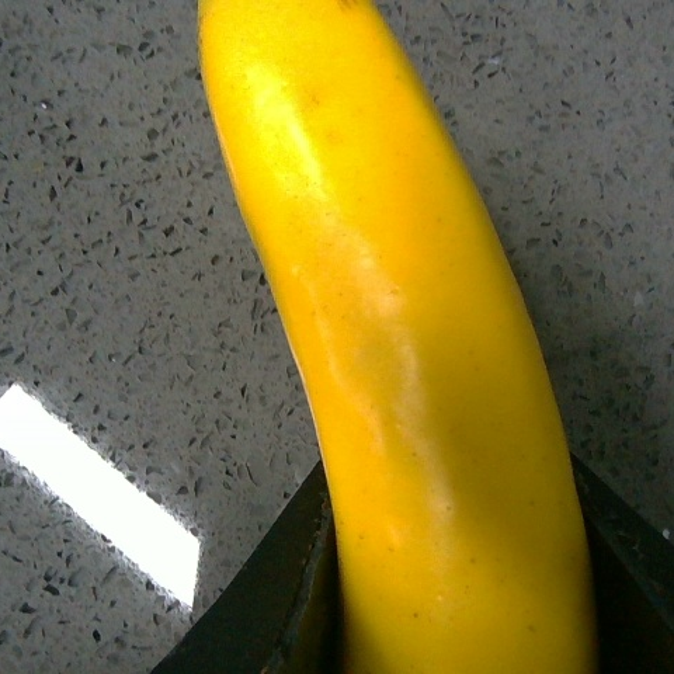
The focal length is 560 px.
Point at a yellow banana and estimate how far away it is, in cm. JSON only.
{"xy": [465, 572], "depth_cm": 6.6}
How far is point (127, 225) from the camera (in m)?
0.114
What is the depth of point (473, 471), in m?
0.068
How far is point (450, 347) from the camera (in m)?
0.070
